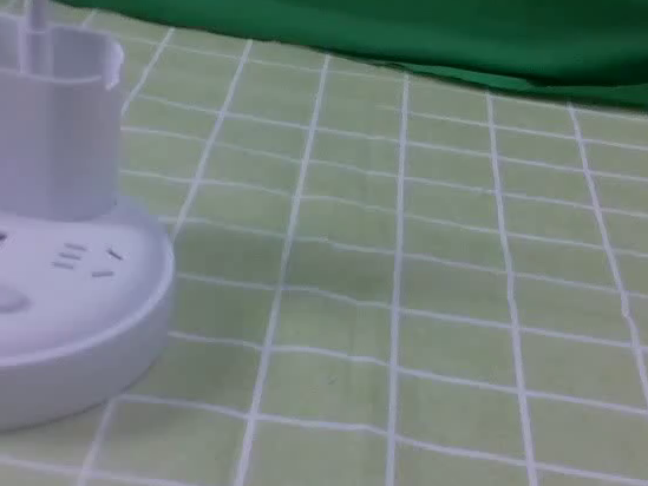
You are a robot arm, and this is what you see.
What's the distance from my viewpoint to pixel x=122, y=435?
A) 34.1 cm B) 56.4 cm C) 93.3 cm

A

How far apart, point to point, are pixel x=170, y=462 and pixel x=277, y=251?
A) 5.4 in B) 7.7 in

A

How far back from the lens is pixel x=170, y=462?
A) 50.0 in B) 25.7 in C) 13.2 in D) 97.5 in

C

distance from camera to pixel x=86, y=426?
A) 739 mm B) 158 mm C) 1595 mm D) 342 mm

D

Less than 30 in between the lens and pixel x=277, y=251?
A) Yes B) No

A

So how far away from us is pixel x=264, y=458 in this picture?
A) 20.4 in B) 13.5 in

B

